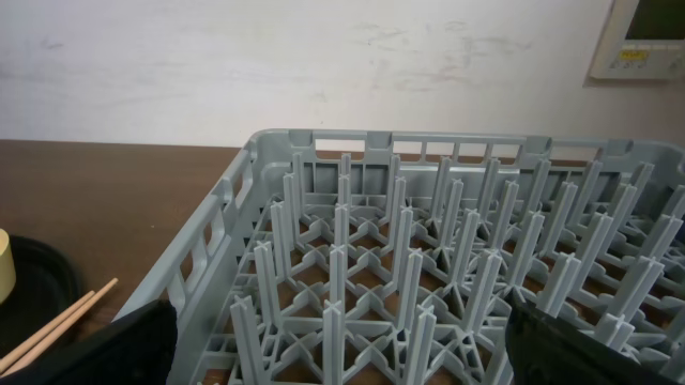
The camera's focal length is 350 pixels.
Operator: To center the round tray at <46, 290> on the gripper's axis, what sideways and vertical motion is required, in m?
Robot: 0.273 meters to the left, 0.145 meters down
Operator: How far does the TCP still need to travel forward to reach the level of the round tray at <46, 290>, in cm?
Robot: 17.8 centimeters
